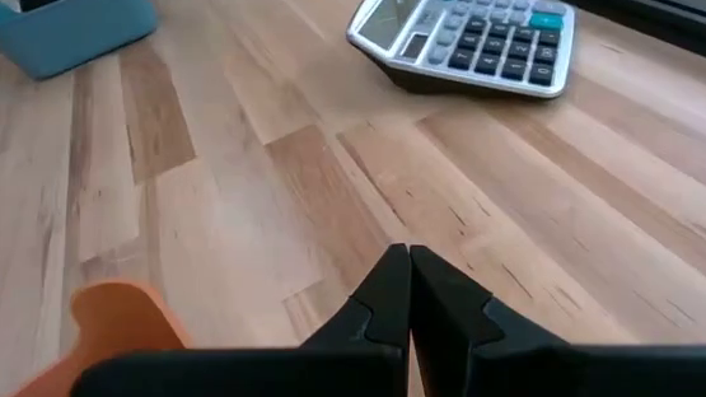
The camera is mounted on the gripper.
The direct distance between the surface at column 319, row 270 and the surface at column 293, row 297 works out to 18 millimetres.
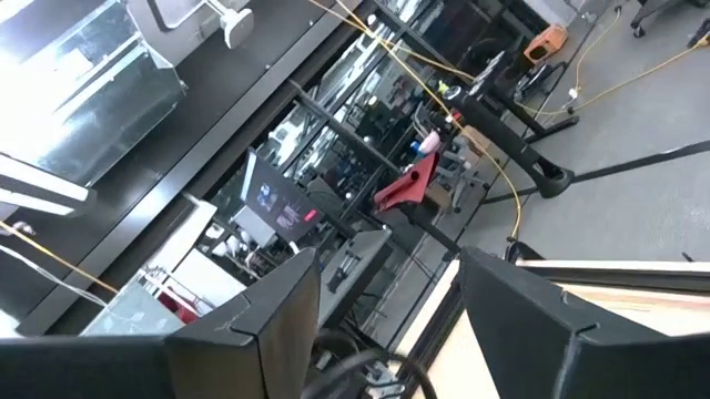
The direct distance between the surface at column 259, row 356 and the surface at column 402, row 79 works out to 4287 millimetres.
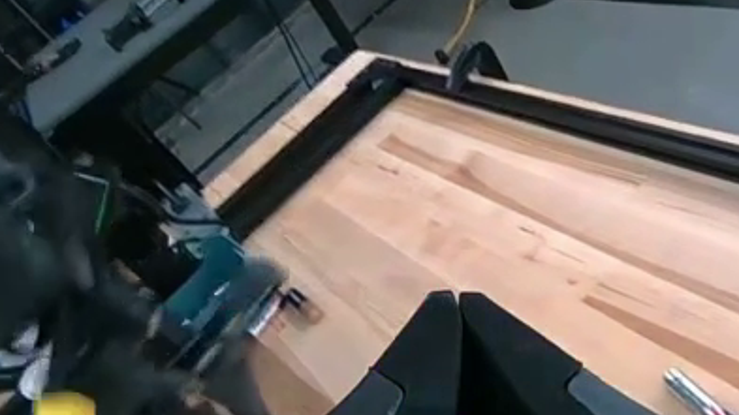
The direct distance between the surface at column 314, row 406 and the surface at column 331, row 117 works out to 406 millimetres.
